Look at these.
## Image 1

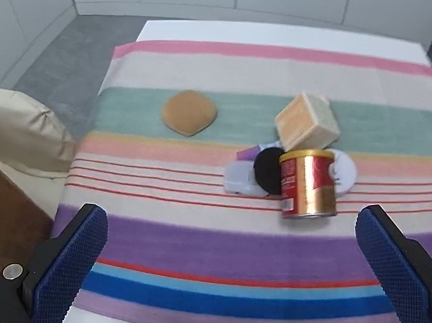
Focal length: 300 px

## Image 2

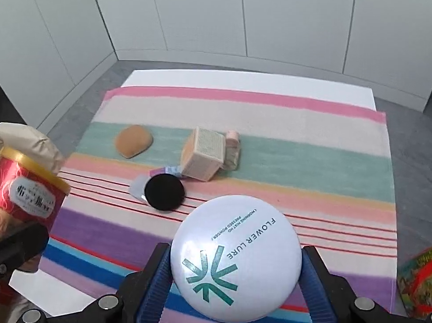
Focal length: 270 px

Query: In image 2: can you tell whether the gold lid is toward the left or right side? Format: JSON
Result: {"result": "left"}
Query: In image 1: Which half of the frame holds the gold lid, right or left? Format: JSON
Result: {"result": "right"}
